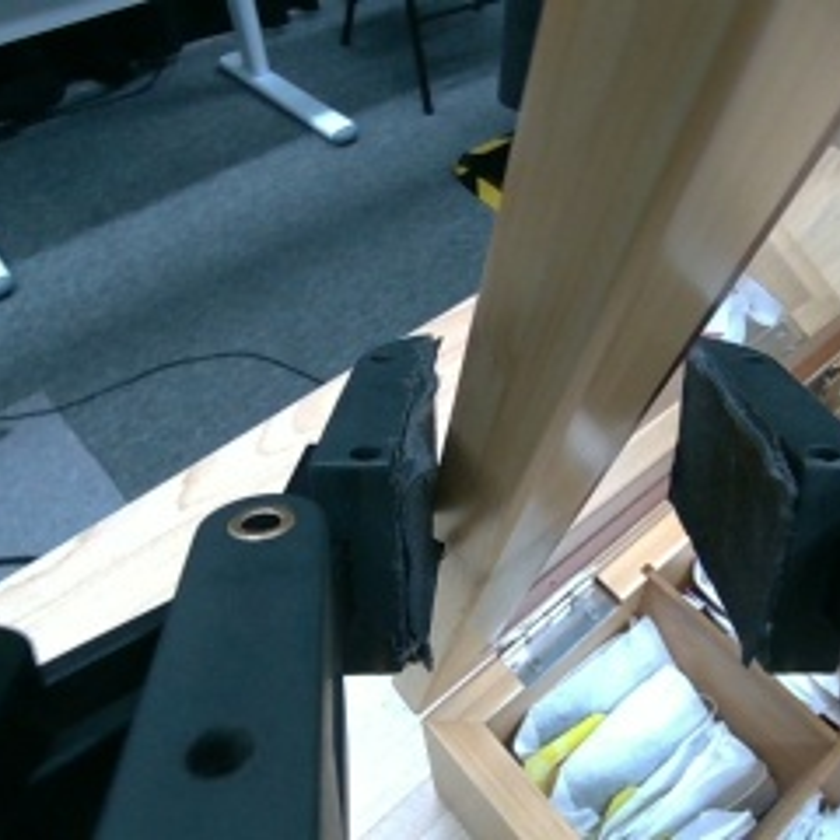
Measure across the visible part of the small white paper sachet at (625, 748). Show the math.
Real size ≈ 2.0 cm
Edge pixels: (602, 725), (649, 772)
Apparent size = sqrt((649 - 602)^2 + (772 - 725)^2) = 66 px
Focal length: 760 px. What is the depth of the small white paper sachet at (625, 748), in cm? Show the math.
Depth = focal length * real size / apparent size = 760 * 2.0 / 66 = 23.0 cm
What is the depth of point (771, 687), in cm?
21.1
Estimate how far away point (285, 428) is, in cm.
36.0
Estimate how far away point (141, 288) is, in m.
1.396
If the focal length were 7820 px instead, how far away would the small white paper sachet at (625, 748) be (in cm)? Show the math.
Depth = focal length * real size / apparent size = 7820 * 2.0 / 66 = 237.0 cm
